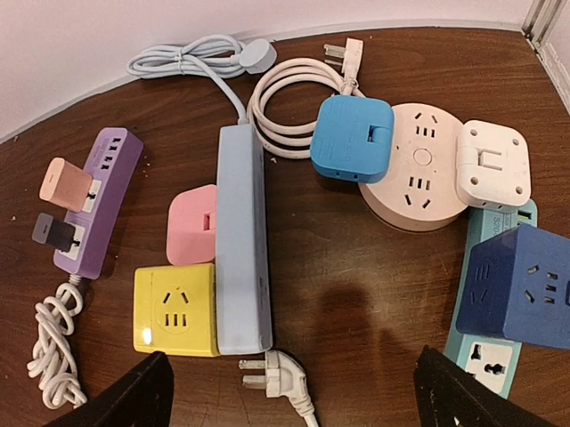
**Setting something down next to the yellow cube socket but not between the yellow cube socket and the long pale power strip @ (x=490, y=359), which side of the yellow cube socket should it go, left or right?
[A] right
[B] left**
[B] left

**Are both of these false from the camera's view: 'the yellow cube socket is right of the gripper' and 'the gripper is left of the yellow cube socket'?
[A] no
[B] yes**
[B] yes

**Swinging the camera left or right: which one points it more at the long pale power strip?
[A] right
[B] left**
[A] right

